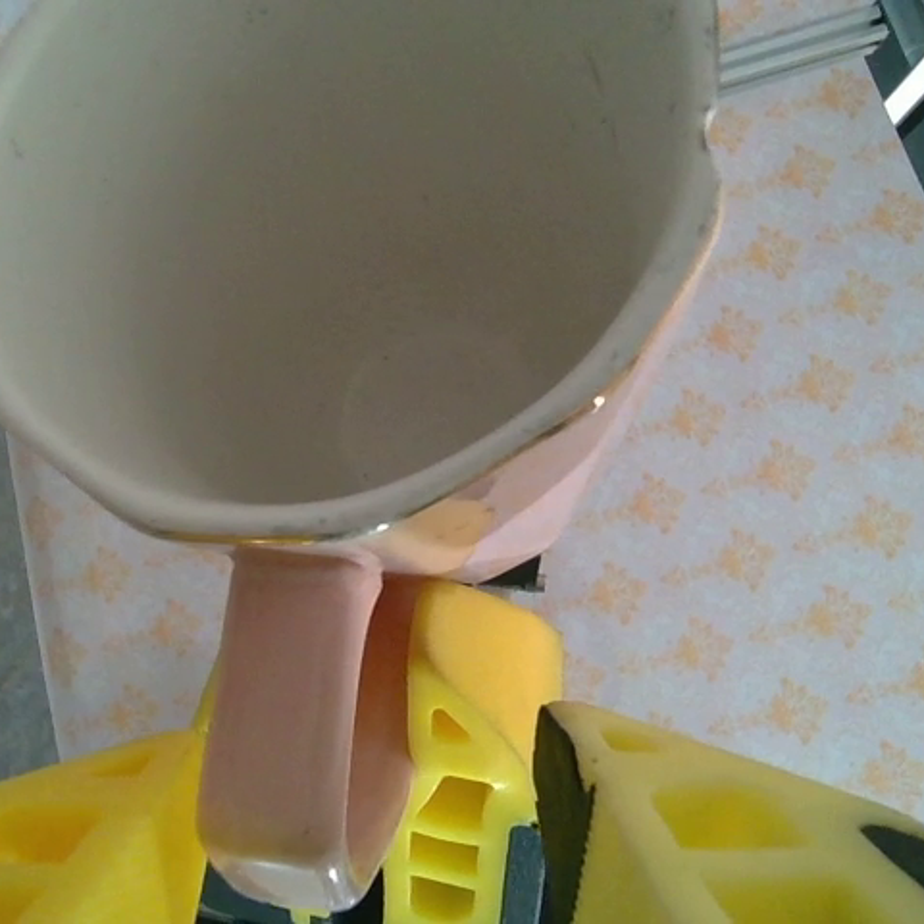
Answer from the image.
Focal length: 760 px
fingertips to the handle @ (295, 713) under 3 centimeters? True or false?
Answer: True.
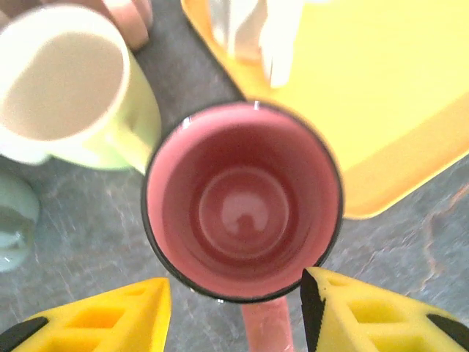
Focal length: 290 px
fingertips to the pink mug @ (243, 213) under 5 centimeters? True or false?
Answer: False.
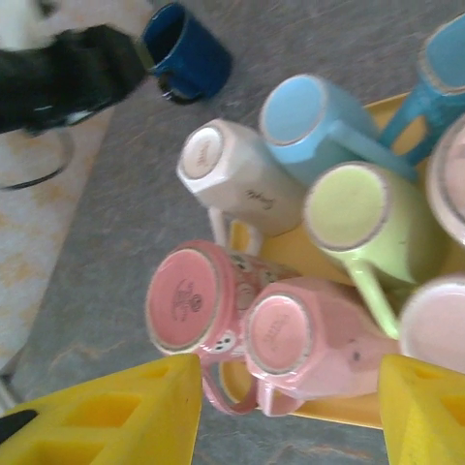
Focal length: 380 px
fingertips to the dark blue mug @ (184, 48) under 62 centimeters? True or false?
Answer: True.
